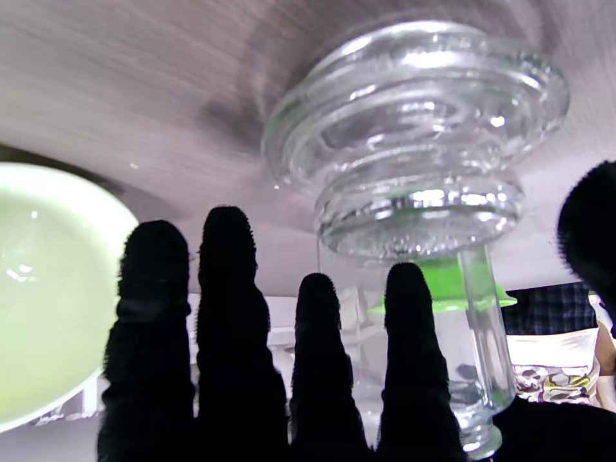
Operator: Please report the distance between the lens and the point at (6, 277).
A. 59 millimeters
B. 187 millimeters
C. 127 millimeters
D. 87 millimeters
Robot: B
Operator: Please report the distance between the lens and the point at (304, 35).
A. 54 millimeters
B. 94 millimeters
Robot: B
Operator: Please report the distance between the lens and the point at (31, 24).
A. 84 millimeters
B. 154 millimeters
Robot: A
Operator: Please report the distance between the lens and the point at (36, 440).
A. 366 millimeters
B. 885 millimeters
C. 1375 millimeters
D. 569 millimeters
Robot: A
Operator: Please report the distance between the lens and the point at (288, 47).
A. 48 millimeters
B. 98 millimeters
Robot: B
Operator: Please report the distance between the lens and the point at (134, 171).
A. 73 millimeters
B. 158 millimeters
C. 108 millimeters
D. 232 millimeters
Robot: B
